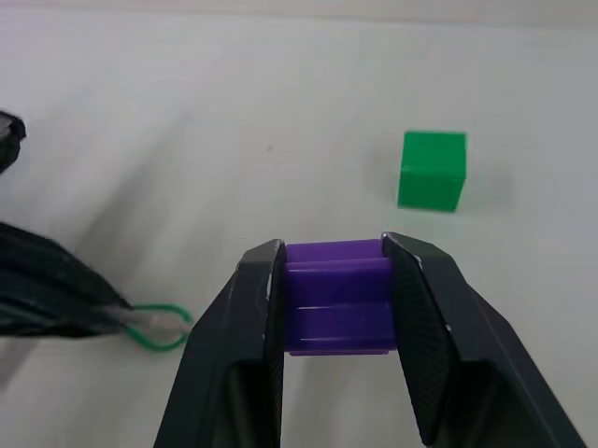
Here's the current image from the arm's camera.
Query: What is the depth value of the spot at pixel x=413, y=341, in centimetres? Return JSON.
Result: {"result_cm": 7.5}
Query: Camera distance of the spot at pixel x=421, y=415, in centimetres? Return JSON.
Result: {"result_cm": 7.1}
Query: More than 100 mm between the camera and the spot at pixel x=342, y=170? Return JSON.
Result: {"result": true}
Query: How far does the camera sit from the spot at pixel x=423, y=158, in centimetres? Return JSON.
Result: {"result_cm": 17.2}
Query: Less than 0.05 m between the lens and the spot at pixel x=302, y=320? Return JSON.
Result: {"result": false}
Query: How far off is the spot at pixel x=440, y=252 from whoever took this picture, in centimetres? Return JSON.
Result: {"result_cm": 7.8}
